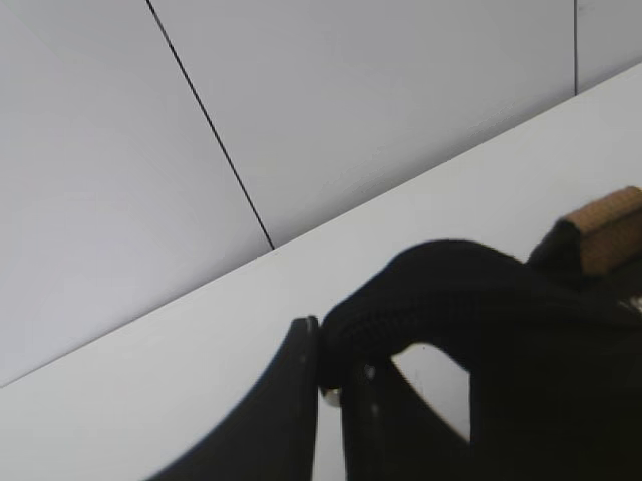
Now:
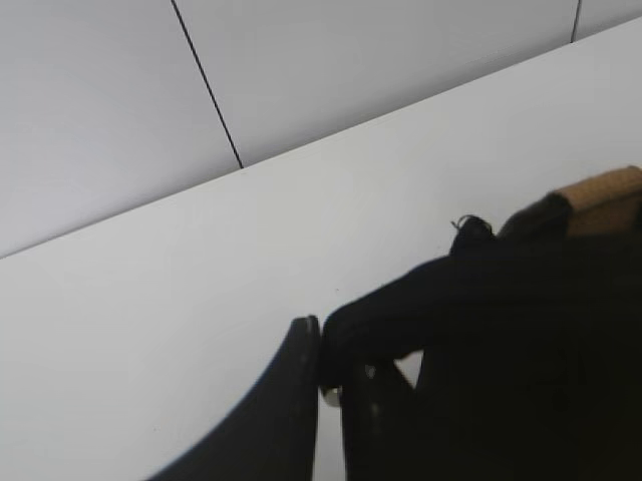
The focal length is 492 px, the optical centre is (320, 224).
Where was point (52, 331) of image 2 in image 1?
[102, 424]
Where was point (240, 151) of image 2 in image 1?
[270, 232]
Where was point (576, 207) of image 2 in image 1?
[583, 230]
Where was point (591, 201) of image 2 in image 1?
[596, 223]
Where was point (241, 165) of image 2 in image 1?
[272, 246]
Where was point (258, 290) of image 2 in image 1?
hidden
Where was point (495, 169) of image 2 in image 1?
[518, 220]
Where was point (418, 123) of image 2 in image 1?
[437, 186]
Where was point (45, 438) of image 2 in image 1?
out of view
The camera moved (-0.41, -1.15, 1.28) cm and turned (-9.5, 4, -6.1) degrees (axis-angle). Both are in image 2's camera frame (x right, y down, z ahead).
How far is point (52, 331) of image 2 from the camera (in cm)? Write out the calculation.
In image 1: (102, 424)
Lens distortion: small
Without the rotation = (102, 424) rotated by (9.5, -4, 6.1) degrees = (56, 314)
Parallax in y = 314 - 331 = -17 px
Pixels from centre = 314 - 224 = 90 px
Depth = (focal length * move down - pixels from centre * move ahead) / parallax = (492 * (-1.15) - 90 * 1.28) / (-17) = (-565.8 - 115.2) / (-17) = -681 / (-17) = 40.1 cm
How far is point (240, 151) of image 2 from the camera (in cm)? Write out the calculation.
In image 1: (270, 232)
Lens distortion: small
Without the rotation = (270, 232) rotated by (9.5, -4, 6.1) degrees = (238, 142)
Parallax in y = 142 - 151 = -9 px, too small to triangulate
Depth ≈ 49.2 cm
